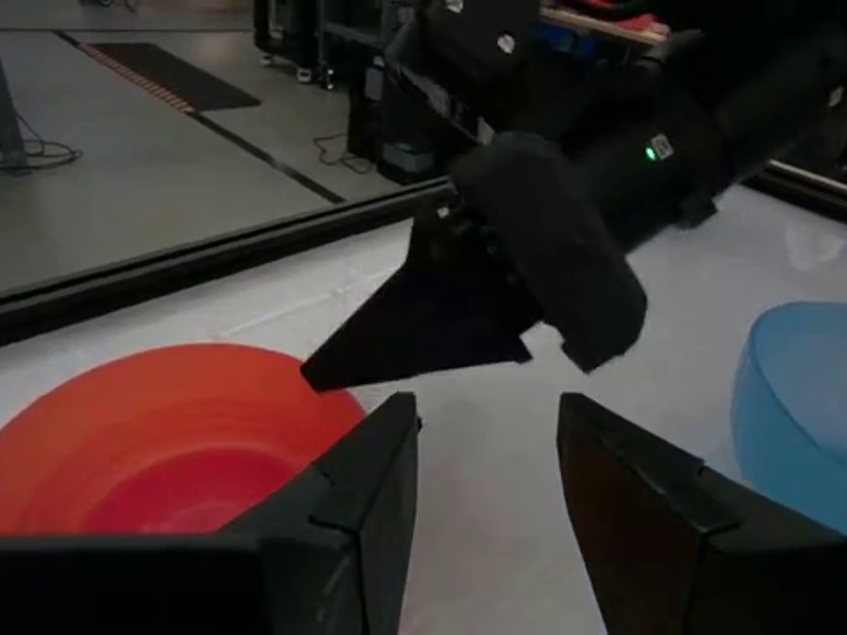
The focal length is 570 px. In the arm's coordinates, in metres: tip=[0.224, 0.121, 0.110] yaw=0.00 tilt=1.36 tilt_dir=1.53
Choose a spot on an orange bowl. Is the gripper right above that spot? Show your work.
Orange bowl: at (124, 440)
Where the gripper would land: below the picture
Offset right in the picture ≈ -0.115 m
Offset up in the picture ≈ 0.072 m
Picture right, in the arm's axes = (cos(yaw), sin(yaw)) = (cos(0.00), sin(0.00)) = (1.000, 0.000)
Picture up, in the arm's axes = (-sin(yaw), cos(yaw)) = (0.000, 1.000)
Move = offset right × picture right + offset up × picture up = -0.115 × (1.000, 0.000) + 0.072 × (0.000, 1.000) = (-0.115, 0.072) m
New position = tip + move = (0.224, 0.121) + (-0.115, 0.072) = (0.109, 0.193) m
Length of the move = √((-0.115)² + 0.072²) = 0.136 m
Lined up (within 0.02 m)? 0.136 ≥ 0.02, so no
